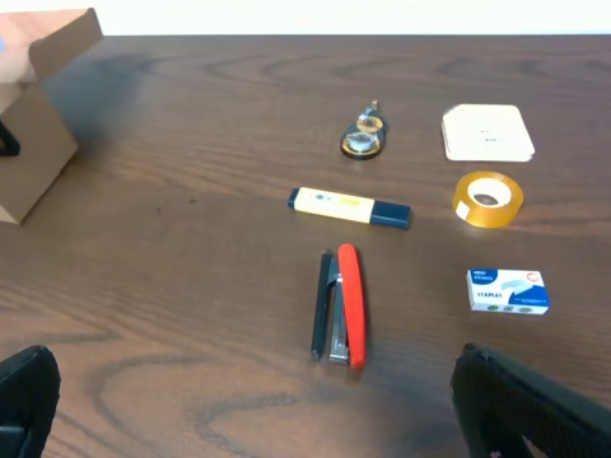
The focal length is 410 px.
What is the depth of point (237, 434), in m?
0.299
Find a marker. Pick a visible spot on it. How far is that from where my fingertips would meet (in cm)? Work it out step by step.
Where the fingertips would meet: at (248, 378), depth: about 9.5 cm
Marker: at (311, 201), depth: about 40.9 cm
Forward = object depth - fingertip depth = 40.9 - 9.5 = 31.4 cm
Right of the fingertips: about 6.1 cm
Down from the fingertips: about -6.0 cm
Total distance = sqrt(forward^2 + right^2 + down^2) = sqrt(31.4^2 + 6.1^2 + (-6.0)^2) = 32.5 cm
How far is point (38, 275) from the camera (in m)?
0.423
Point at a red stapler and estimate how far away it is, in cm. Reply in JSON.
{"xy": [339, 274], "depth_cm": 34.7}
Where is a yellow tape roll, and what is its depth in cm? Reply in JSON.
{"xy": [489, 197], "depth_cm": 37.4}
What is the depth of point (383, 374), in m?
0.308
